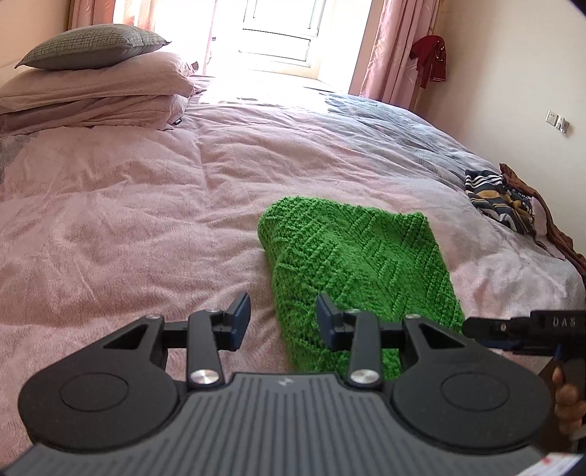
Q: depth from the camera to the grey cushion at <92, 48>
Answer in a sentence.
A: The grey cushion at <92, 48> appears at a camera distance of 460 millimetres.
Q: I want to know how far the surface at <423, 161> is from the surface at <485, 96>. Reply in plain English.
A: Straight-line distance, the surface at <423, 161> to the surface at <485, 96>: 1534 millimetres.
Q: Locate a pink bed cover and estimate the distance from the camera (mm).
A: <147, 220>, 311 millimetres
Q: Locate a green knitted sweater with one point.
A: <359, 267>
